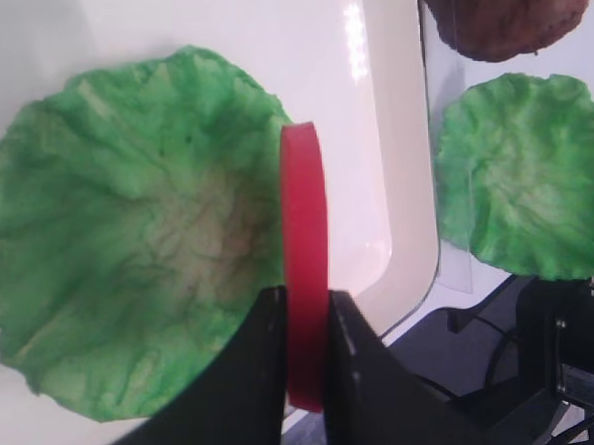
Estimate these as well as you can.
Please verify whether the lens is less than 12 cm from the red tomato slice at [306, 249].
Yep
depth of the surface at [184, 321]
(Unit: cm)
About 17.2 cm
Would the surface at [103, 218] be farther from the viewpoint than the surface at [385, 263]?
Nope
